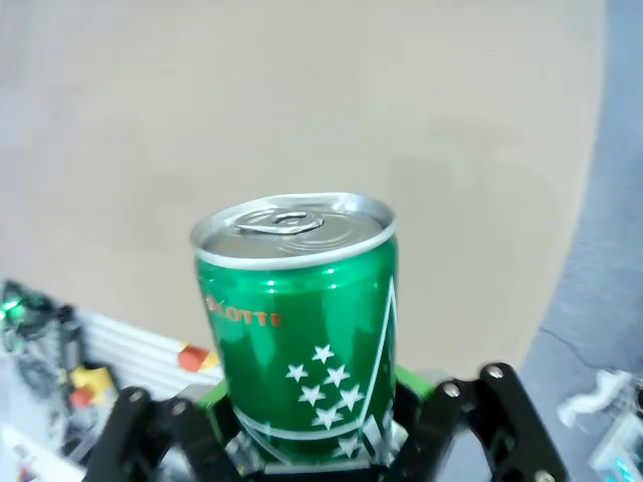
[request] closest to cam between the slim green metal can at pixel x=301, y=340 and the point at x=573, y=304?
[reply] The slim green metal can at pixel x=301, y=340
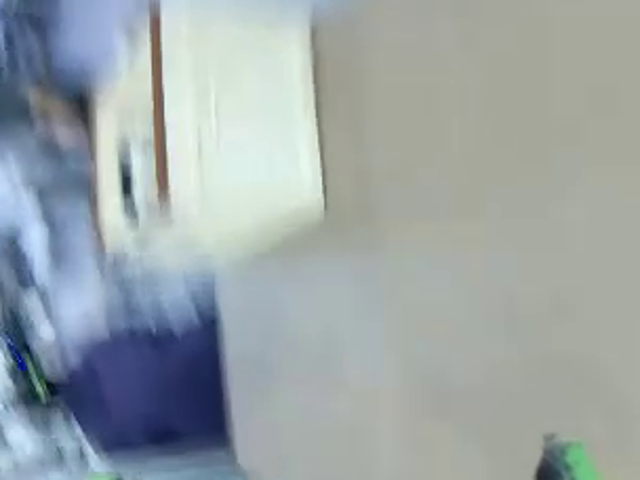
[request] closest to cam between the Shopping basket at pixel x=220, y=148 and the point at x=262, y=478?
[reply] The Shopping basket at pixel x=220, y=148
